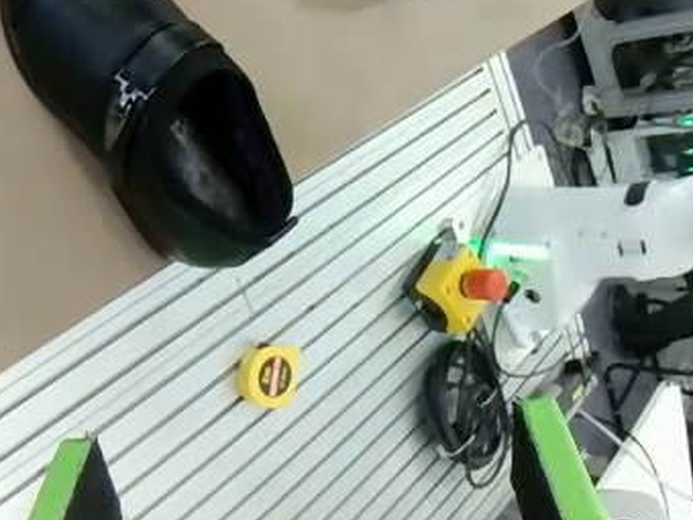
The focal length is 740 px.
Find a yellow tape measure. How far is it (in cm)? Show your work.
Pixel: (268, 374)
Endpoints: (268, 345), (268, 408)
Apparent span = 408 − 345 = 63 px
Physical span ≈ 6.0 cm
Distance = focal length × physical span ÷ apparent span = 740 × 6.0 ÷ 63 = 70.5 cm
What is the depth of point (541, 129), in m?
2.544
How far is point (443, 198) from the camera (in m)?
0.883
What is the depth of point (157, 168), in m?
0.396
